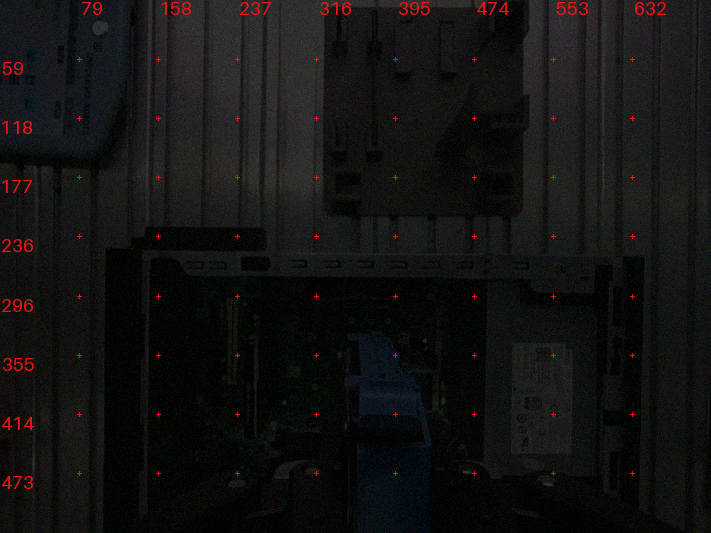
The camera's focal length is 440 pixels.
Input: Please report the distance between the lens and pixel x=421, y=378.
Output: 43.2 cm
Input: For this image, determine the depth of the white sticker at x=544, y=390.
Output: 30.7 cm
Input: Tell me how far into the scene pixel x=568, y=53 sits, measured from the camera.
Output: 46.9 cm
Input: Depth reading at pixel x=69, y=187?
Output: 46.8 cm
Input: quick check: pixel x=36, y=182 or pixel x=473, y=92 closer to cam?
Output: Pixel x=473, y=92
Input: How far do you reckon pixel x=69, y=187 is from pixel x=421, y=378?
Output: 42.1 cm
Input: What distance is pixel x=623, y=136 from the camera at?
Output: 46.8 cm
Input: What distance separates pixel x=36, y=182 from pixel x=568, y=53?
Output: 58.8 cm
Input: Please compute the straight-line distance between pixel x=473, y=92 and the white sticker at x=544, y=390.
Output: 22.0 cm
